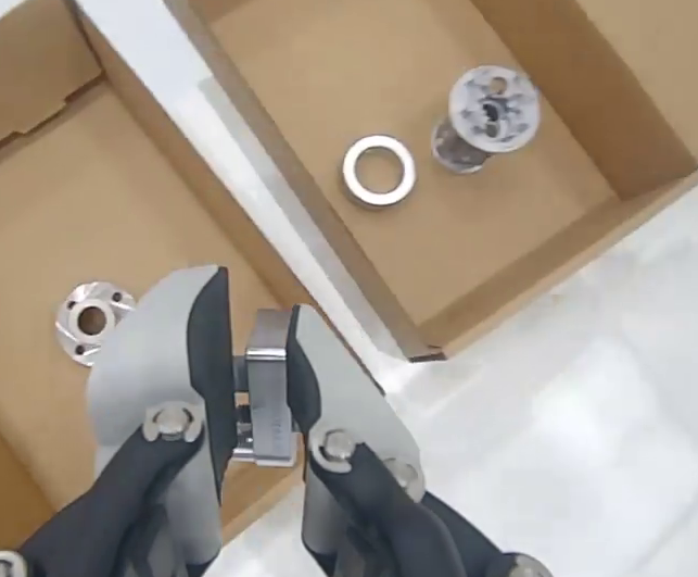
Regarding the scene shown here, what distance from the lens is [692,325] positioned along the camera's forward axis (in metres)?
0.421

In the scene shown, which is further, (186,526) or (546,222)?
(546,222)

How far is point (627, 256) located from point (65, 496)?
0.423 metres

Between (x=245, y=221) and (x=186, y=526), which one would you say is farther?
(x=245, y=221)

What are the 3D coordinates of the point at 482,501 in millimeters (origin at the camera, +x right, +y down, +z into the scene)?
(88, 142, 365)

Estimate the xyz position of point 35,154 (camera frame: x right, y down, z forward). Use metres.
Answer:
(-0.211, -0.093, 0.322)

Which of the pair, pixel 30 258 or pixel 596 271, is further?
pixel 596 271

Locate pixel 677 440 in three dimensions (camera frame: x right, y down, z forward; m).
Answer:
(0.227, 0.106, 0.404)

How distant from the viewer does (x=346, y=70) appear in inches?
15.38

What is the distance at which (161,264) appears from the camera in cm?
33.3

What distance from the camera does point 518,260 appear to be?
401 millimetres

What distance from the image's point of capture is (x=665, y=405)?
406mm

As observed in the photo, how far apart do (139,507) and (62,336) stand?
278mm

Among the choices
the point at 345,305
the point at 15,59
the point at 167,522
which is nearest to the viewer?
the point at 167,522

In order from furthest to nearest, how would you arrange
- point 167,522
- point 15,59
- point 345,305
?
point 345,305 → point 15,59 → point 167,522

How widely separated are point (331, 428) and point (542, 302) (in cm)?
33.0

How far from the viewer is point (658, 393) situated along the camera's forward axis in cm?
40.6

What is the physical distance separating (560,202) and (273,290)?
0.220 meters

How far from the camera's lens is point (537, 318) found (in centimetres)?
39.4

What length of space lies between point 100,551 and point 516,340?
0.353 metres

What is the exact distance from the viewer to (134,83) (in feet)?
1.003

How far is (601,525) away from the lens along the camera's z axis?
15.04 inches

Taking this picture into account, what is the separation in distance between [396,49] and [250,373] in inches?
13.45
